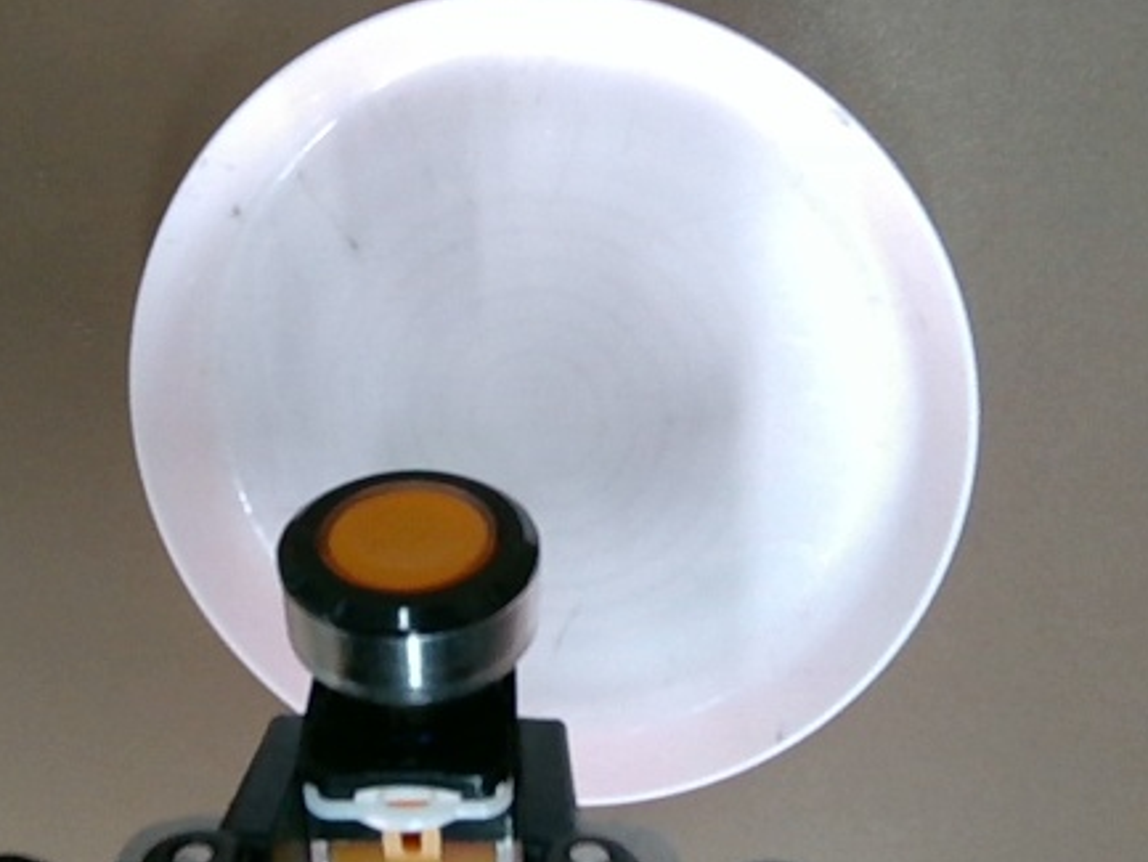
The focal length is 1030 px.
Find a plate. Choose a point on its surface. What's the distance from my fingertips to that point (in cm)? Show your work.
Where the fingertips would meet: at (424, 783), depth: about 16.4 cm
Plate: at (552, 245), depth: about 22.5 cm
Forward = object depth - fingertip depth = 22.5 - 16.4 = 6.1 cm
Right of the fingertips: about 2.4 cm
Down from the fingertips: about -9.6 cm
Straight-line distance = sqrt(forward^2 + right^2 + down^2) = sqrt(6.1^2 + 2.4^2 + (-9.6)^2) = 11.6 cm
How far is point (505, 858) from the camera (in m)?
0.132
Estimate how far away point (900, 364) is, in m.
0.214
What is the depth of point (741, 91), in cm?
20.3
